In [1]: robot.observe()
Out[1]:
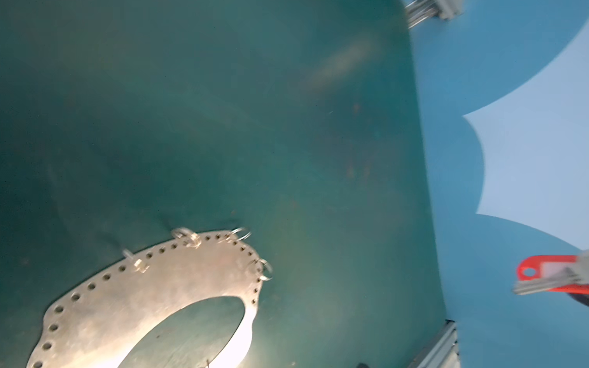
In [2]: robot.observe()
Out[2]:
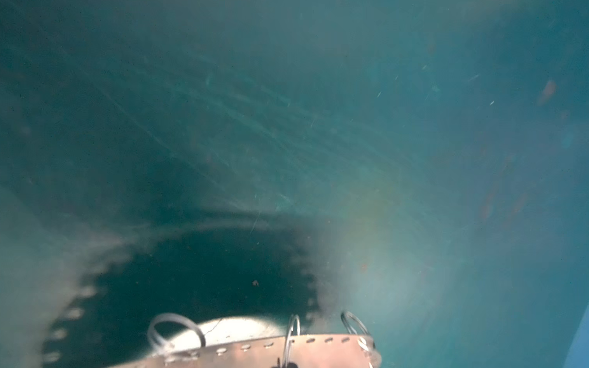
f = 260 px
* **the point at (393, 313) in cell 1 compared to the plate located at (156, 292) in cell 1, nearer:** the plate located at (156, 292) in cell 1
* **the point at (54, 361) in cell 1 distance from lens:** 13.0 cm
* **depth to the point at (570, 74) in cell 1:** 53.2 cm
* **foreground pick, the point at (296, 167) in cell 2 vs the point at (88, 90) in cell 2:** the point at (88, 90) in cell 2
